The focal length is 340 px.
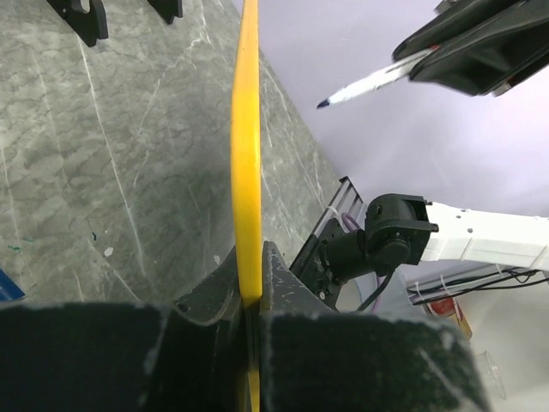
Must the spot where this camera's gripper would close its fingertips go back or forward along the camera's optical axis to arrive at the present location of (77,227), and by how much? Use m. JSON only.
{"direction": "forward", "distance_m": 0.082}

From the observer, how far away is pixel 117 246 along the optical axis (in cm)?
24.9

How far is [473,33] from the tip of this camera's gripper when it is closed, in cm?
16.4

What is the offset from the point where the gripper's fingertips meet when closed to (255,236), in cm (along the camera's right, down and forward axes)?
(0.2, -1.2, -7.6)

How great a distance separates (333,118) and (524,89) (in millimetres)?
329

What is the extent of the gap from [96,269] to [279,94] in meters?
0.491

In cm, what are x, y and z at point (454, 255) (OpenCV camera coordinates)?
(21.9, 5.7, 40.3)

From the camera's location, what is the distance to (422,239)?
391 mm

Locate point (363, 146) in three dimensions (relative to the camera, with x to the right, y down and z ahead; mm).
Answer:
(186, -128, 696)

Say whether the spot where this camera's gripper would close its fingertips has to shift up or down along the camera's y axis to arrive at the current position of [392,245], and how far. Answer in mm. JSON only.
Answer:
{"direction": "down", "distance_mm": 25}

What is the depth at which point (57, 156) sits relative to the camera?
24.0 centimetres

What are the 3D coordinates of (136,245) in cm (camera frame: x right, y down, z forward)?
(-10.7, 2.9, 26.2)

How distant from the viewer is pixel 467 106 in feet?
1.977

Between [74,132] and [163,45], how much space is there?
0.198 meters

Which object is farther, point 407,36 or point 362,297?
point 407,36

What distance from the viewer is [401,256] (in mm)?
397

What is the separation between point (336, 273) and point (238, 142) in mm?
423

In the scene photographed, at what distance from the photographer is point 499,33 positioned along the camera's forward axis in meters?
0.180

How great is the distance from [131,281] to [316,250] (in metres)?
0.278

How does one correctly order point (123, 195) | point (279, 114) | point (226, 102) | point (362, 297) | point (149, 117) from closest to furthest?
1. point (123, 195)
2. point (149, 117)
3. point (226, 102)
4. point (362, 297)
5. point (279, 114)

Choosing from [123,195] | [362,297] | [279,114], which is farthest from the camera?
[279,114]

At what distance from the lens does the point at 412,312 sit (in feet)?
2.358

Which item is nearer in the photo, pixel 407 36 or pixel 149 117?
pixel 149 117

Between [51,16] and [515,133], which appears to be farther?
[515,133]

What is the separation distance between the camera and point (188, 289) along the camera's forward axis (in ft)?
0.932

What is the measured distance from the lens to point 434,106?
2.036 ft

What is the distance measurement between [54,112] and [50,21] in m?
0.097
